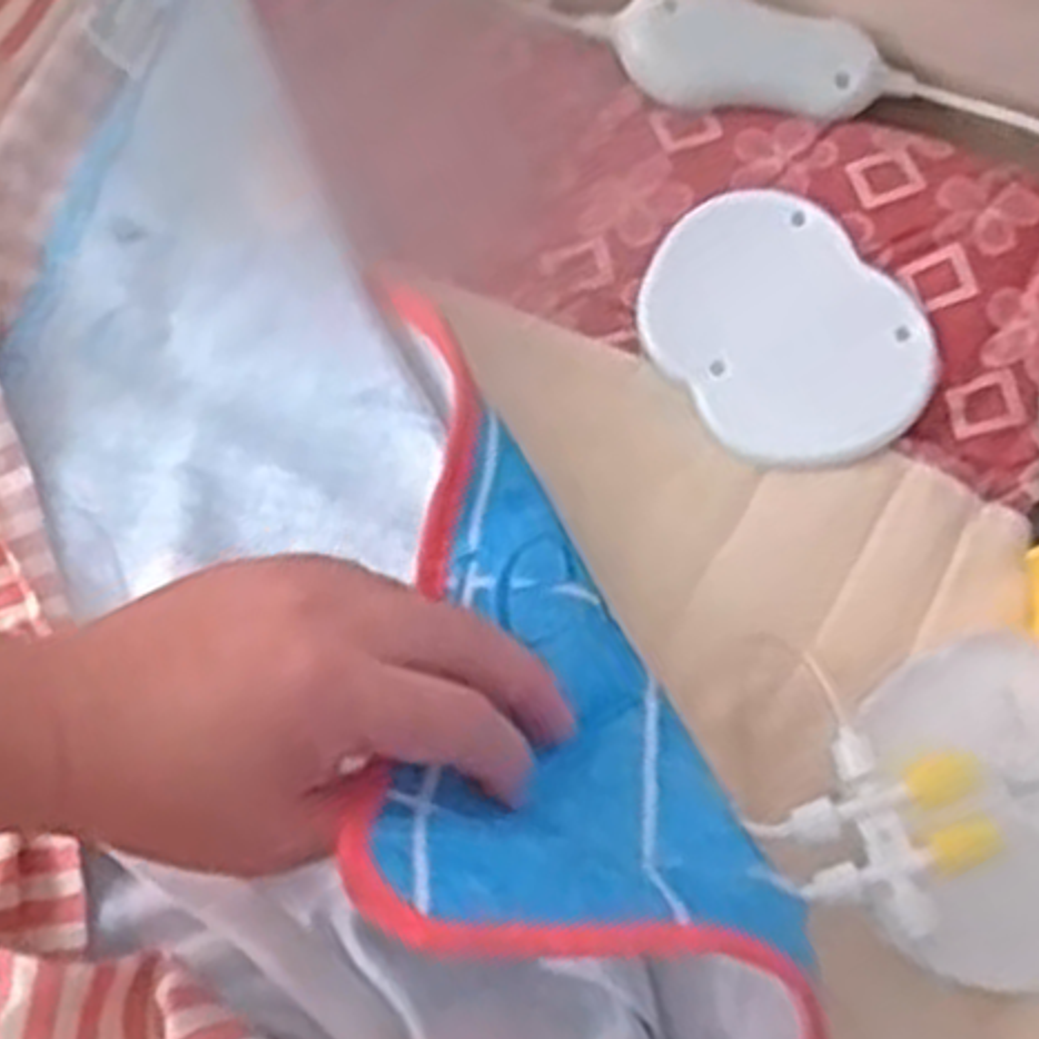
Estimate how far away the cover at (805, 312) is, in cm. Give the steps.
Edge pixels: (673, 225), (891, 444)
Real size ≈ 10.7 cm
Apparent size = √((891 - 673)² + (444 - 225)²) = 309 px
Focal length ≈ 1740 px
Depth = focal length × real size / apparent size = 1740 × 10.7 / 309 = 60.3 cm
